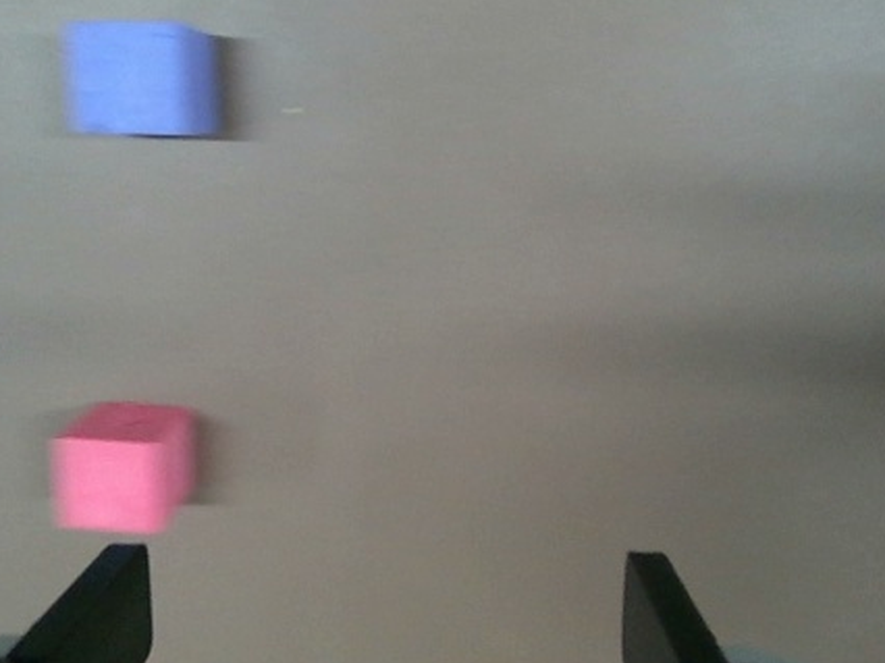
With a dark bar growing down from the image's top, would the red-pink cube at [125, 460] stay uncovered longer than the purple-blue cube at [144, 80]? Yes.
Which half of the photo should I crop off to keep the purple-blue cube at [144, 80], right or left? Right.
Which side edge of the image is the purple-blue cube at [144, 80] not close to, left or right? Right.
